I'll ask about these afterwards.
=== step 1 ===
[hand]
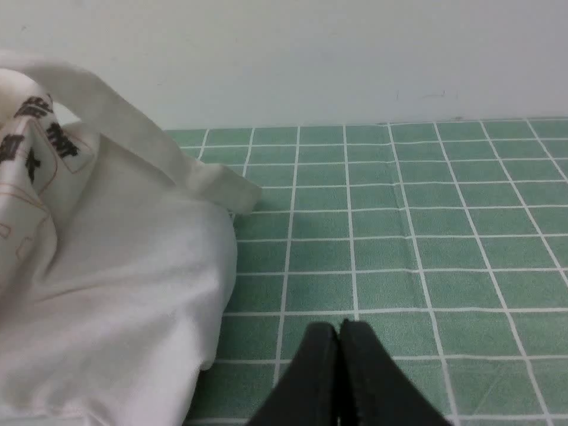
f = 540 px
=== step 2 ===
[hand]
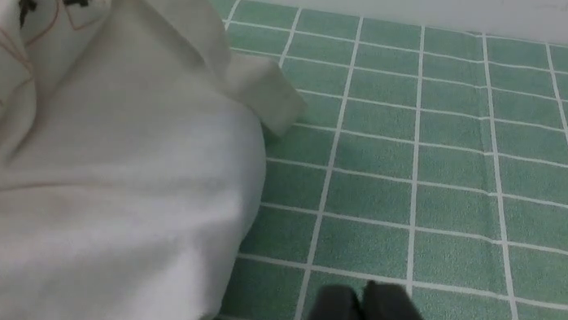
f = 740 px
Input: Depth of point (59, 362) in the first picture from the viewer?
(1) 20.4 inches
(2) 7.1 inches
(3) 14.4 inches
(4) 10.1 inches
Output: 4
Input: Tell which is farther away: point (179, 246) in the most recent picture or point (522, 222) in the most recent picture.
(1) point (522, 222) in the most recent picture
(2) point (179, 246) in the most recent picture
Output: 1
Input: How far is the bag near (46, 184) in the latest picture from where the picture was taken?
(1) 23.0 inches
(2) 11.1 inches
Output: 2
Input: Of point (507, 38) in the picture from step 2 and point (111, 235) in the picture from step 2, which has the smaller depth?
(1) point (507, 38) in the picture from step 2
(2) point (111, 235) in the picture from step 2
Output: 2
